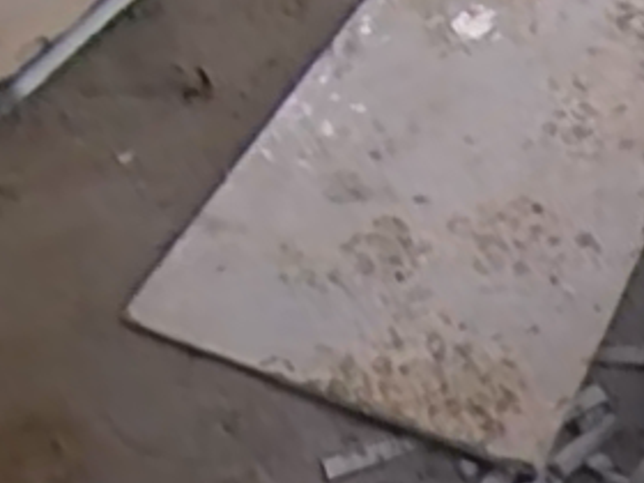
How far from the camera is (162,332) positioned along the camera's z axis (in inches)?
39.76

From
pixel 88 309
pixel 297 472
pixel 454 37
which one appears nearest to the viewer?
pixel 297 472

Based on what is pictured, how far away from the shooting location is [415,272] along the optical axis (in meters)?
1.025

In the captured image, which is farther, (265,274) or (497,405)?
(265,274)

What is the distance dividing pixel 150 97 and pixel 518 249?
1.233 ft

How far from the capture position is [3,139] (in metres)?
1.168

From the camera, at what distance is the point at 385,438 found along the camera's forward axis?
3.070 ft

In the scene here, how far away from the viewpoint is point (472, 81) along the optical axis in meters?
1.148

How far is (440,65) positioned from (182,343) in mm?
358

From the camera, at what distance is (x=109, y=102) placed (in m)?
1.208

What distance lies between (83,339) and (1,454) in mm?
102

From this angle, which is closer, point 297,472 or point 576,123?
point 297,472

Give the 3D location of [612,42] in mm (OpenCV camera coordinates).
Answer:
(266, -182, 1188)

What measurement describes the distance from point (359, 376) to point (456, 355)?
0.235ft

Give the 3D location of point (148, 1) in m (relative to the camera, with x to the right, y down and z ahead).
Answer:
(-0.168, -0.233, 1.291)

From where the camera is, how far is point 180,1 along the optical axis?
1.281m

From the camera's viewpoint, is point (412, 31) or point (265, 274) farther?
point (412, 31)

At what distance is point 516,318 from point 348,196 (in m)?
0.182

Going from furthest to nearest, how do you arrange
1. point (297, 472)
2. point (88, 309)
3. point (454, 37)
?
point (454, 37) > point (88, 309) > point (297, 472)

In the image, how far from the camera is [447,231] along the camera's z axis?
105.3 centimetres

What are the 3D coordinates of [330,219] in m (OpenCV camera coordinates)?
(0.007, -0.018, 1.068)

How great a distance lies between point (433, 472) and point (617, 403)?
143 mm

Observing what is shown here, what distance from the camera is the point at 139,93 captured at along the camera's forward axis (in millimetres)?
1210
